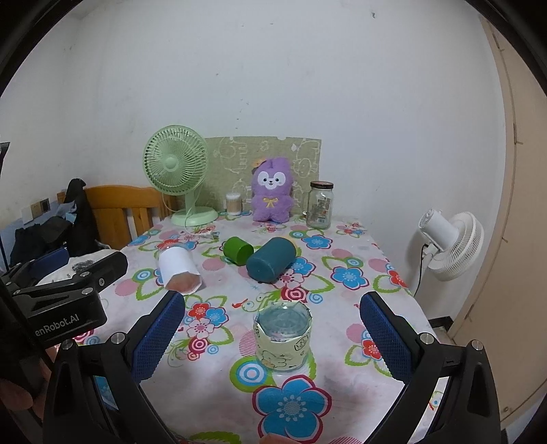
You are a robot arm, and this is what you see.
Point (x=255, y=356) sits 0.238m from the camera.
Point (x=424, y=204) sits 0.721m from the camera.
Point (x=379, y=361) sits 0.215m from the camera.
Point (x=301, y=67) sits 0.582m from the camera.
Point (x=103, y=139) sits 0.710m from the camera.
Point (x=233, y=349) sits 0.247m from the camera.
